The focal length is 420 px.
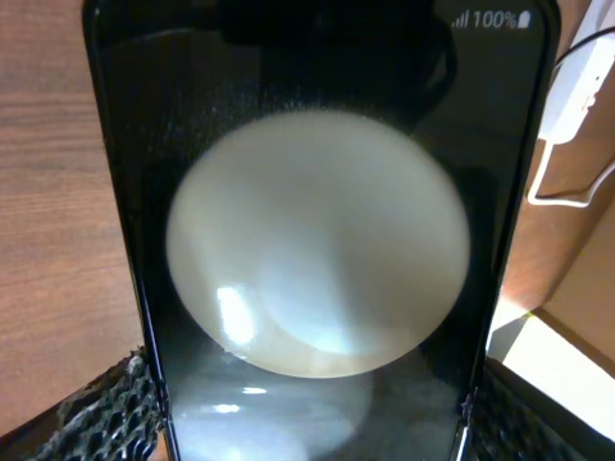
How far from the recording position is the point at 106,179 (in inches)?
8.90

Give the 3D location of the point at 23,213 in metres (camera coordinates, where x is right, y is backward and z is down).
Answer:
(-0.142, -0.212, -0.009)

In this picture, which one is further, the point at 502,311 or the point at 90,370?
the point at 502,311

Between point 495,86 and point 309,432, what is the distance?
79 millimetres

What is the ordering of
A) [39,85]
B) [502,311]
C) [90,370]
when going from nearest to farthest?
[39,85] → [90,370] → [502,311]

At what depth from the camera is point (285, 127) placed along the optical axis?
0.215ft

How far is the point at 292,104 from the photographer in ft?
0.211

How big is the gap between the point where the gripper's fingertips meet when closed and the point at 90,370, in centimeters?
25.2

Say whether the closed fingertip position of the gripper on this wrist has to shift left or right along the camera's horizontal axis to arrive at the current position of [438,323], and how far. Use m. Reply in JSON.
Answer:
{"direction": "right", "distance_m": 0.023}

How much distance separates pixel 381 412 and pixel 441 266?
0.038 m

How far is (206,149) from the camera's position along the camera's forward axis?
6.7cm

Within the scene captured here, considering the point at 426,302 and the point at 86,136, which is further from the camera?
the point at 86,136

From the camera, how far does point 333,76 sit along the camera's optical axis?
6.3 centimetres

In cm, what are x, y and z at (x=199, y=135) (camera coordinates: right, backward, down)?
(-1.7, -6.7, -1.5)

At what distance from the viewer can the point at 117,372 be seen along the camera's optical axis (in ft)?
0.269

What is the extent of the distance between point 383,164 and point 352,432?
2.45 inches

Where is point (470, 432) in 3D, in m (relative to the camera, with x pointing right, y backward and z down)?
(0.038, -0.095, 0.047)

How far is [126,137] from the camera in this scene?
0.068 m

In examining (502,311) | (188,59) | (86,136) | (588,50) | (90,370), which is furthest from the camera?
(502,311)

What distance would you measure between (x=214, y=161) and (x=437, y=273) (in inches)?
1.71

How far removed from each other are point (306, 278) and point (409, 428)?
0.153 ft

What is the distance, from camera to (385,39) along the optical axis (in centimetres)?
6.0

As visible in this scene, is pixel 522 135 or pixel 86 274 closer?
pixel 522 135

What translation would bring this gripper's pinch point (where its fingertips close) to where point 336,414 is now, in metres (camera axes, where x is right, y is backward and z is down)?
(0.004, 0.005, 0.006)

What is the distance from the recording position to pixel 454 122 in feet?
0.215

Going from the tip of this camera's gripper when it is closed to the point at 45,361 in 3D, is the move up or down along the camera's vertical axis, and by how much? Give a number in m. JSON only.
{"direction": "down", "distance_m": 0.048}
